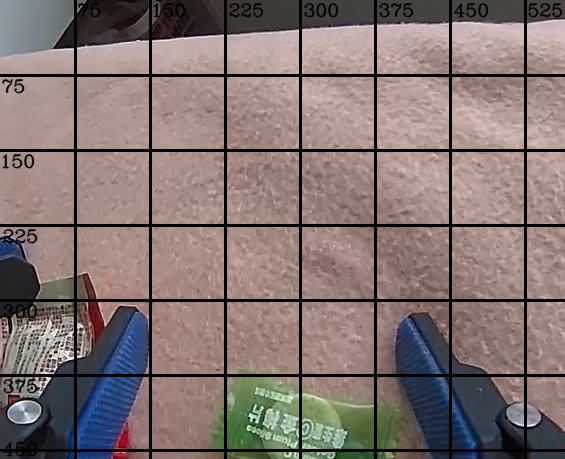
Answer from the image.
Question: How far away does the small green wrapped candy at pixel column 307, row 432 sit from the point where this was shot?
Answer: About 0.115 m

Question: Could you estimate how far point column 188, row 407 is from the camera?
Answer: About 0.135 m

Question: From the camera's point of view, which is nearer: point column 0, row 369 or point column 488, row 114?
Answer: Point column 488, row 114

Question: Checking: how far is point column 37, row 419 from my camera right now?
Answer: About 0.071 m

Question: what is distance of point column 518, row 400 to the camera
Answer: About 0.101 m

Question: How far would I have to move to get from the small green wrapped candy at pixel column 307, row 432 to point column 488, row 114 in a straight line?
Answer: About 0.103 m

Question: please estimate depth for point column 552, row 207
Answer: About 0.113 m

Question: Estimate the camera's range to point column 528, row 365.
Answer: About 0.103 m

